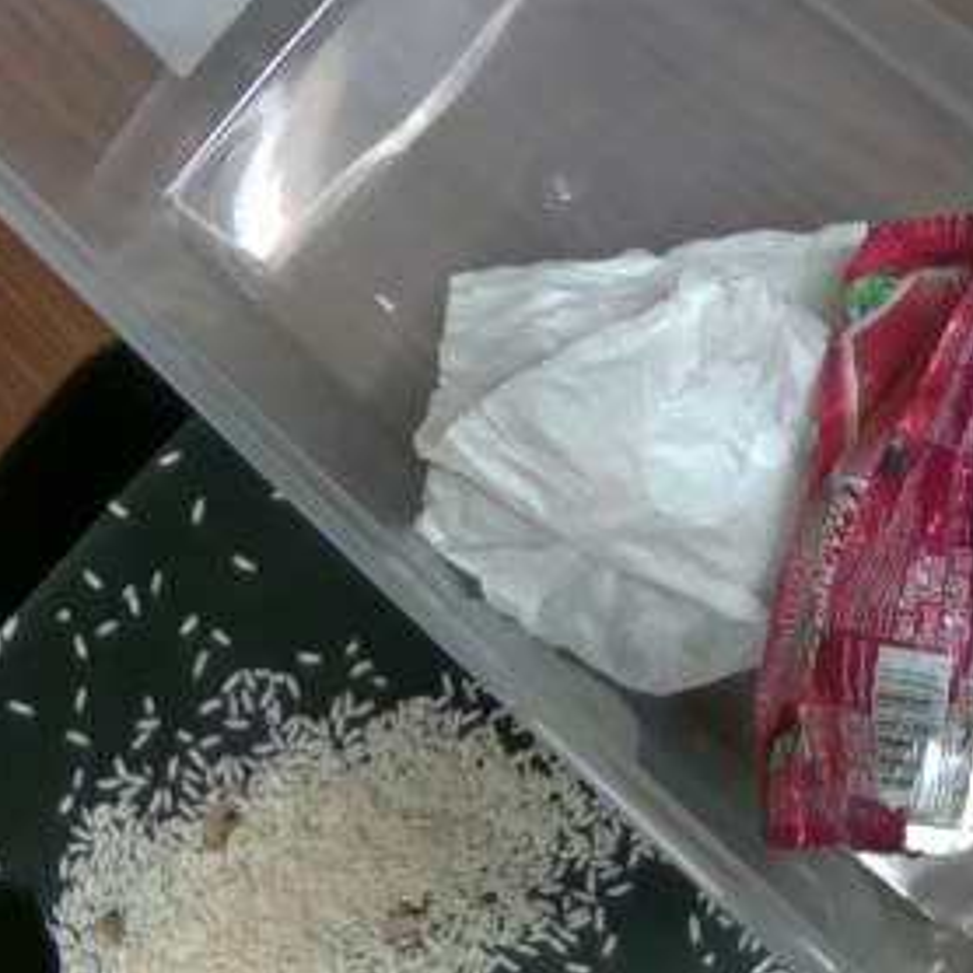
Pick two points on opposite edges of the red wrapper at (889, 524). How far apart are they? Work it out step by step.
Real size ≈ 12.6 cm
Opposite edges: (849, 846), (928, 221)
Apparent size = √((928 − 849)² + (846 − 221)²) = 630 px
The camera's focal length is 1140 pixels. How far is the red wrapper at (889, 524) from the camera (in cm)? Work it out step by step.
Depth = focal length × real size / apparent size = 1140 × 12.6 / 630 = 22.8 cm
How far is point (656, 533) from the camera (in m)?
0.24
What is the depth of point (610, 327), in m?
0.24
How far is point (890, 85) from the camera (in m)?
0.30
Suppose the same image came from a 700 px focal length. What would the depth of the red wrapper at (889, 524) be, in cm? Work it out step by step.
Depth = focal length × real size / apparent size = 700 × 12.6 / 630 = 14.0 cm
